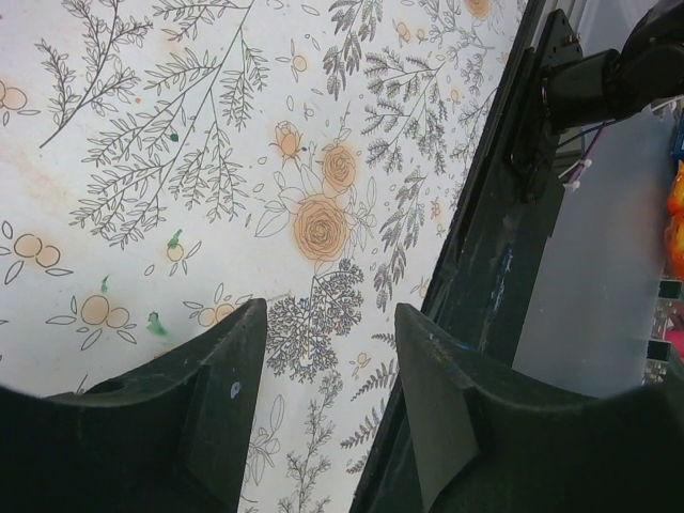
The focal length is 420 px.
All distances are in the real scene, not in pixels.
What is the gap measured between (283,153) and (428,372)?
174 mm

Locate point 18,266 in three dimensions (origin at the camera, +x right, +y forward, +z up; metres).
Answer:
(-0.126, 0.166, -0.002)

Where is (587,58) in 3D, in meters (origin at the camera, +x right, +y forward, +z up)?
(0.232, 0.378, 0.185)

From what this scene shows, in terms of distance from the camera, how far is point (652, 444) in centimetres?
3.4

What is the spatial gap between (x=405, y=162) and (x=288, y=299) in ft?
0.44

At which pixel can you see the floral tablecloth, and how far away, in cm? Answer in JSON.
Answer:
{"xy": [214, 160], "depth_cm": 21.5}

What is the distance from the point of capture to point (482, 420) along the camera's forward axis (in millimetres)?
63

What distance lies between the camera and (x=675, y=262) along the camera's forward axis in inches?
26.10

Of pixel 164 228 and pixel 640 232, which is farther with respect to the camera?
pixel 640 232

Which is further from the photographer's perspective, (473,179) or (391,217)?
(473,179)

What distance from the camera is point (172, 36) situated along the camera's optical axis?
201 mm

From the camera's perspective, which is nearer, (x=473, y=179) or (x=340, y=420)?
(x=340, y=420)

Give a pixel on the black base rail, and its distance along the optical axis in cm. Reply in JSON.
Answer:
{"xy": [502, 246], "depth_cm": 38.2}

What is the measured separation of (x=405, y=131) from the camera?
301 millimetres

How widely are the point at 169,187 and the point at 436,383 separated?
16.2 centimetres

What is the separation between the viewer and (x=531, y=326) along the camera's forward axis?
0.42 m

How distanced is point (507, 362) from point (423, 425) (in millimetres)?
324

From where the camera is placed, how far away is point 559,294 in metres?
0.46

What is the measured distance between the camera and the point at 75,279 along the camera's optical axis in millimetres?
178
